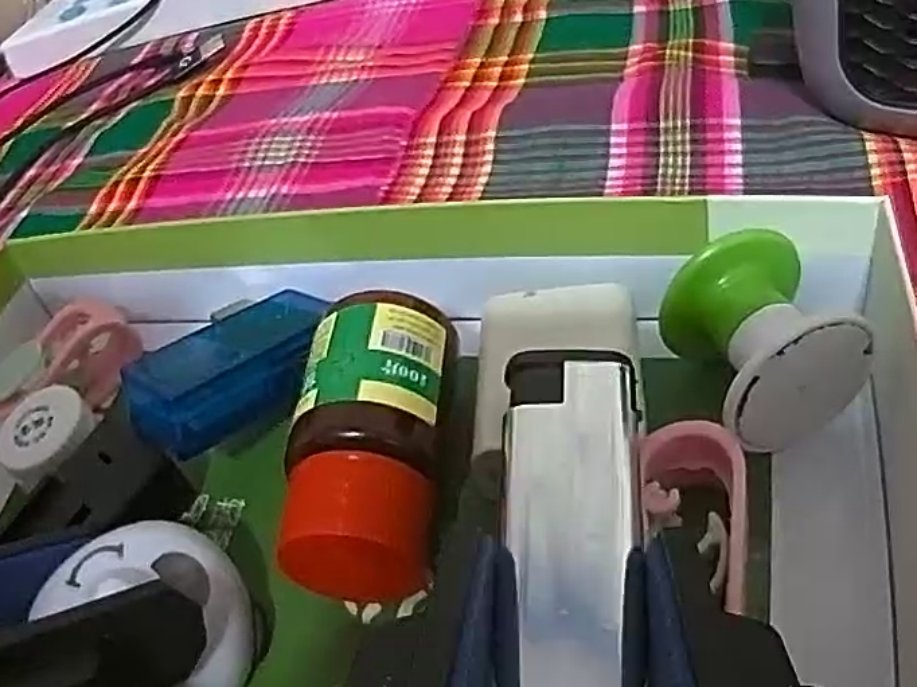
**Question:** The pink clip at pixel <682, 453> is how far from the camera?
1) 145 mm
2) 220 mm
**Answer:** 1

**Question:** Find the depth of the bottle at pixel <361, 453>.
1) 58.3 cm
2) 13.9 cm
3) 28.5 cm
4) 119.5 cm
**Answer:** 2

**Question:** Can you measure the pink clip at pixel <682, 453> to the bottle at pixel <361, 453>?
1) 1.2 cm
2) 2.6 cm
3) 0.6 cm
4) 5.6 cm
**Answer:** 4

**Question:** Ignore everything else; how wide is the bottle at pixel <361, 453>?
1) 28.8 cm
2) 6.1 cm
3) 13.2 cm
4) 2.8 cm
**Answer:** 4

